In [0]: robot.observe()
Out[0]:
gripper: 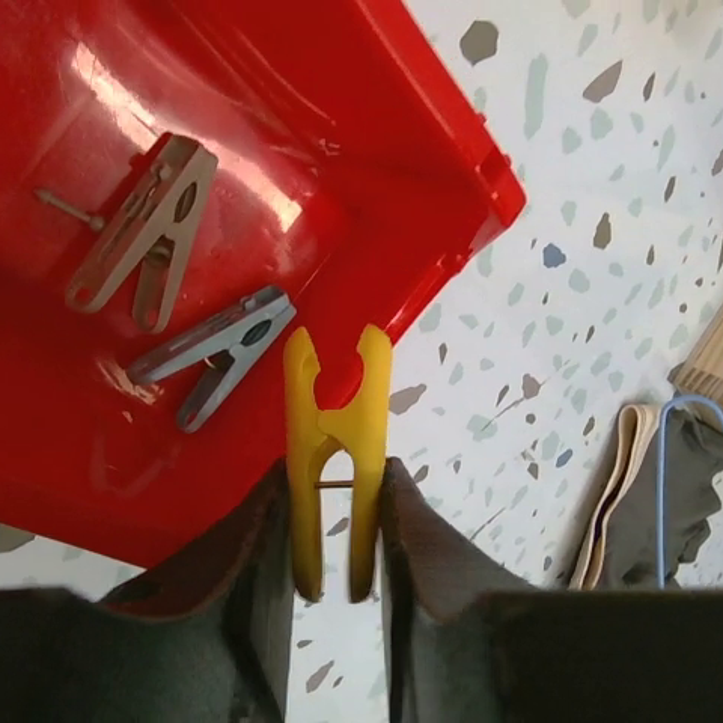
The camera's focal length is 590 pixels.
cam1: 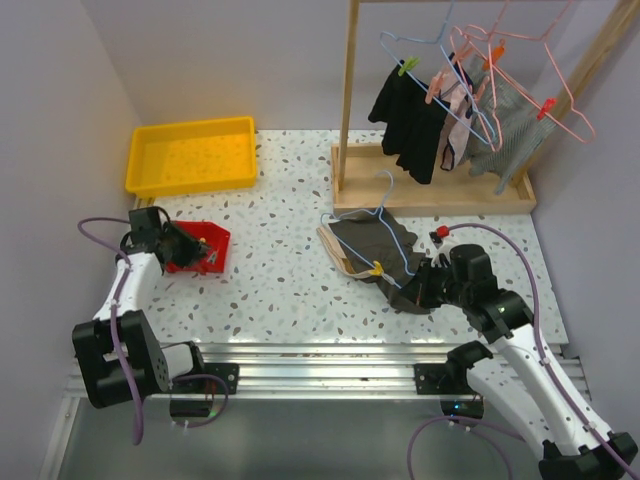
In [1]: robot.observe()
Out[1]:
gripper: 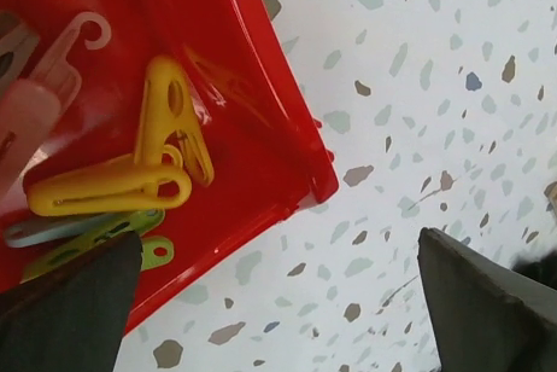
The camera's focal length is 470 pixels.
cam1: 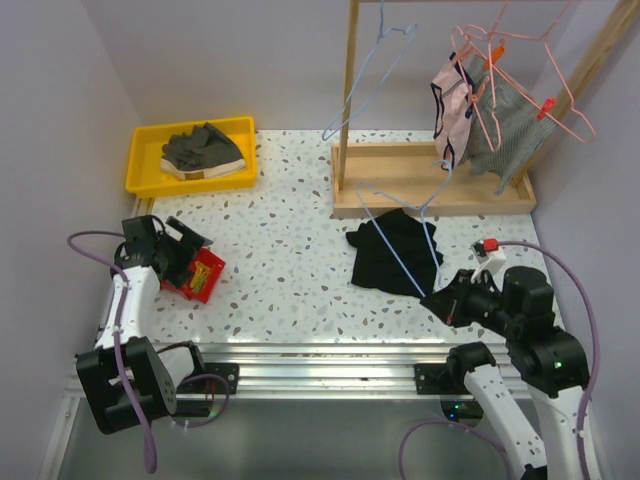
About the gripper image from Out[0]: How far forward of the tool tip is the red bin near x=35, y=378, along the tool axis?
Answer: 2.3 cm.
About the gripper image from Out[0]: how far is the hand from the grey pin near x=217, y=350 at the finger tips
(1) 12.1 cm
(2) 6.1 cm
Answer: (2)
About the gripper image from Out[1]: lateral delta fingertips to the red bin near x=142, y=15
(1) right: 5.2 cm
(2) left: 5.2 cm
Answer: (2)
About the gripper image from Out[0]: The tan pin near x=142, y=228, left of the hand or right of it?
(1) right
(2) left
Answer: (2)
